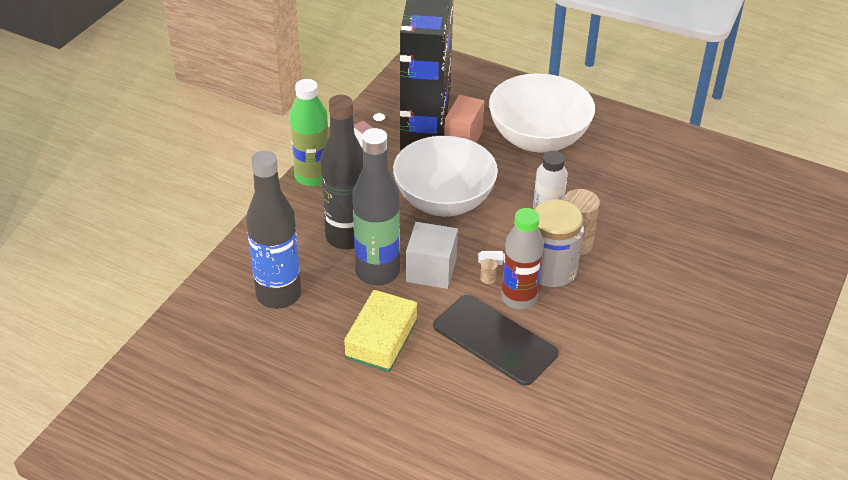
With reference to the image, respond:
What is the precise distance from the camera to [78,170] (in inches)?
119.99

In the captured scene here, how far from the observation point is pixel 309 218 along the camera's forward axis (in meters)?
1.643

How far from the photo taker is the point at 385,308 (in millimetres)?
1471

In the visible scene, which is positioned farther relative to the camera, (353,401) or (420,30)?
(420,30)

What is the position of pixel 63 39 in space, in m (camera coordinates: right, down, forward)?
(-1.065, -0.592, 3.433)

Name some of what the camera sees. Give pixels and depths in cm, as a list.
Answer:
- block (465,118): 171.4 cm
- box (425,68): 164.4 cm

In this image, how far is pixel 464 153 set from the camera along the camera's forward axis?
1.693m

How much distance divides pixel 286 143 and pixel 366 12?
669 mm

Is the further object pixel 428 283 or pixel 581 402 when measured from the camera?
pixel 428 283

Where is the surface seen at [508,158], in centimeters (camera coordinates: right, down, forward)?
(12.7, -12.2, 174.3)

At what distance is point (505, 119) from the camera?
178.3 centimetres

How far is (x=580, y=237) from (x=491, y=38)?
209.2 centimetres

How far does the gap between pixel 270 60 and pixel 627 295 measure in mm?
1784

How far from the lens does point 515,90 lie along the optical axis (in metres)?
1.796

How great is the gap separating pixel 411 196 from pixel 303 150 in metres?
0.174

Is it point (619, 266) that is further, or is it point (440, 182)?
point (440, 182)

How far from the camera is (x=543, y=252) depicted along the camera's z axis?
1506 mm

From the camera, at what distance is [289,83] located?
3190 mm
